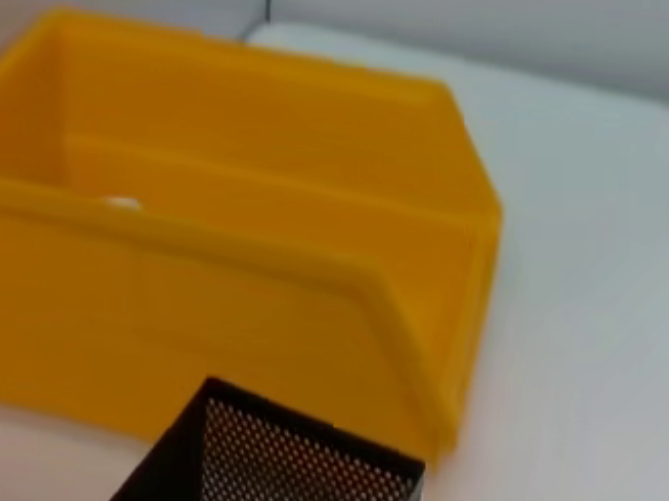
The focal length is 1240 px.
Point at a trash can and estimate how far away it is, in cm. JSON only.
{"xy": [191, 252], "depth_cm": 43.7}
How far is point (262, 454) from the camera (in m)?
0.380
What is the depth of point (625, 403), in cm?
54.7
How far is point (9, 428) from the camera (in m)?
0.503
